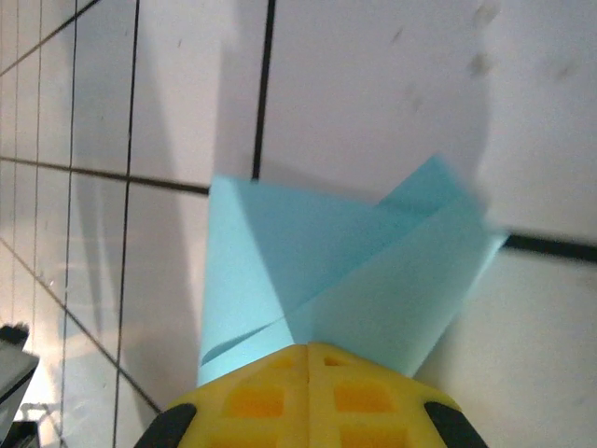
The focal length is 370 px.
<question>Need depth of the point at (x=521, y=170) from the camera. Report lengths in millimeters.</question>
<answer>65</answer>
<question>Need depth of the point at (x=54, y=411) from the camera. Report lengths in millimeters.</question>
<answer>286</answer>
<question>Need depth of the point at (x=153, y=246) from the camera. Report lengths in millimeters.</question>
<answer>164</answer>
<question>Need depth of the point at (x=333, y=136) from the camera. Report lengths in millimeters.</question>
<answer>94</answer>
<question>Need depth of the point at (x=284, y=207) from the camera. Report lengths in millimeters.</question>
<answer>99</answer>
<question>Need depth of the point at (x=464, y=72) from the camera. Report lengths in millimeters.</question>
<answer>71</answer>
